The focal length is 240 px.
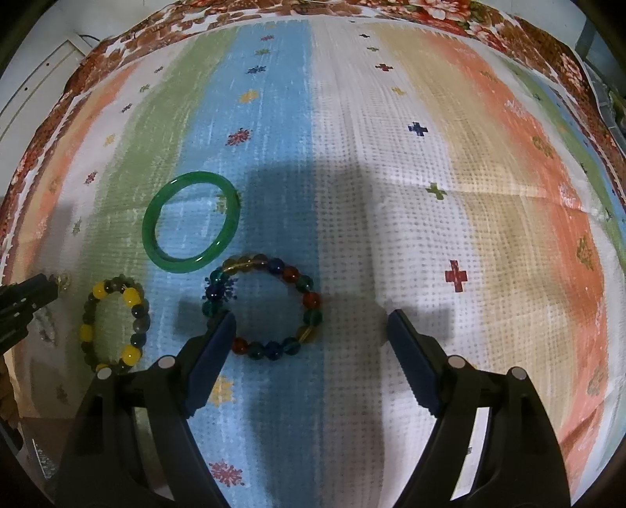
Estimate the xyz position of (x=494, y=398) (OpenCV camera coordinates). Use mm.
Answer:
(64, 51, 54)

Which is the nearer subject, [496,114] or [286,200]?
[286,200]

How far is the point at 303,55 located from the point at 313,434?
34.9 centimetres

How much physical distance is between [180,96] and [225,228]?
203mm

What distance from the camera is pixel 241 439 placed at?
0.099m

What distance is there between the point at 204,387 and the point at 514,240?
20.6cm

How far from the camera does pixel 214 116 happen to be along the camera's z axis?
0.182m

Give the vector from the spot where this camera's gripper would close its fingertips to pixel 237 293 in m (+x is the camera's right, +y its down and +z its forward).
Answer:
(-0.044, -0.014, 0.000)

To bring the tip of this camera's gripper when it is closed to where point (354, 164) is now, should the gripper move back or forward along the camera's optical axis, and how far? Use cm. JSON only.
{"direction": "forward", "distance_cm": 2.3}

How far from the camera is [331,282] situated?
0.422 feet

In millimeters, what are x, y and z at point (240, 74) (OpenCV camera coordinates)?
(-82, -201, 206)

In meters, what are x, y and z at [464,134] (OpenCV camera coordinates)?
(0.135, -0.105, 0.163)

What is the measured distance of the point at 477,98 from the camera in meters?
0.186

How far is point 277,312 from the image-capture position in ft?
0.411

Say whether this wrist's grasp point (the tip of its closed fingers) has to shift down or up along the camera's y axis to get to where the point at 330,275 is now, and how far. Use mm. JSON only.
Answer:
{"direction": "up", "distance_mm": 24}

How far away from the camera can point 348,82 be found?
188 mm

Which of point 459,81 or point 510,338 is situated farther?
point 459,81

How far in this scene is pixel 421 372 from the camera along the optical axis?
2.96 inches

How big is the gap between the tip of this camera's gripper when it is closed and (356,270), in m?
0.035

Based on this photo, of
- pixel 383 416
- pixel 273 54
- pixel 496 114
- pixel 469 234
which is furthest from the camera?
pixel 273 54

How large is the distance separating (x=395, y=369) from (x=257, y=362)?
0.240 ft

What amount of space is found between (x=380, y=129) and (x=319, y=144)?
0.051 metres

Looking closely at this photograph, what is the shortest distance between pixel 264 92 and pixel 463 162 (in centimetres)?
18.6

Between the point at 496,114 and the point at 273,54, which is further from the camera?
the point at 273,54

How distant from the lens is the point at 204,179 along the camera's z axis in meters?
0.156

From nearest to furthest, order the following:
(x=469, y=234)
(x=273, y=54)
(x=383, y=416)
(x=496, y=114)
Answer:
1. (x=383, y=416)
2. (x=469, y=234)
3. (x=496, y=114)
4. (x=273, y=54)

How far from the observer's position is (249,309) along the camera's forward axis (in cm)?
12.6
